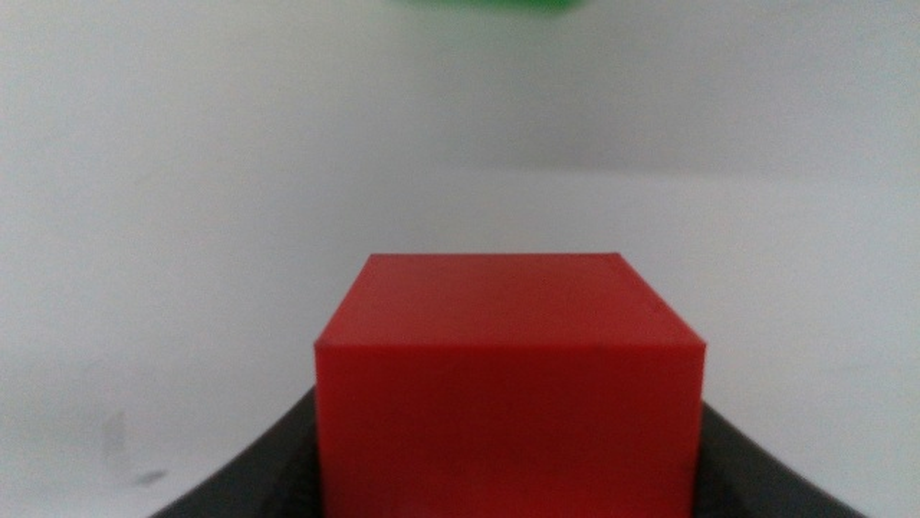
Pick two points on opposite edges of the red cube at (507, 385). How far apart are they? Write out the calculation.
Actual size: about 5.6 cm
Opposite edges: (315, 385), (700, 385)
Apparent size = 700 - 315 = 385 px
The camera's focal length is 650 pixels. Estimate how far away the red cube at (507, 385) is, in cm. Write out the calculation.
Depth = focal length * actual size / apparent size = 650 * 5.6 / 385 = 9.5 cm
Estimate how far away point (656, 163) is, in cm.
19.2
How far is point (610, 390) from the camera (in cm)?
9.4
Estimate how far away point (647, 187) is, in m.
0.194
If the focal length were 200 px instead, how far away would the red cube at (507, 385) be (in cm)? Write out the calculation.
Depth = focal length * actual size / apparent size = 200 * 5.6 / 385 = 2.9 cm
